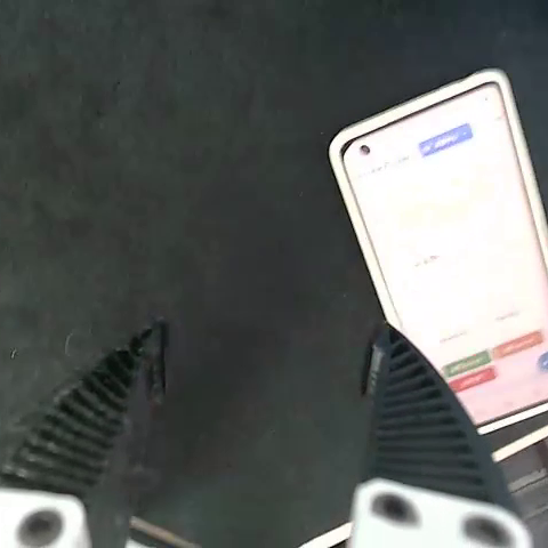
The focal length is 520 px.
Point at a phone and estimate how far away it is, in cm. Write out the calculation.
Location: (434, 174)
Endpoints: (376, 287), (547, 230)
Size in the image = √((547 - 376)² + (287 - 230)²) = 180 px
Actual size ≈ 7.4 cm
Distance from the camera = focal length · actual size / size in the image = 520 · 7.4 / 180 = 21.4 cm
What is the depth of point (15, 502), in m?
0.08
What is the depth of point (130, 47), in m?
0.21
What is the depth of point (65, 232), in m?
0.23
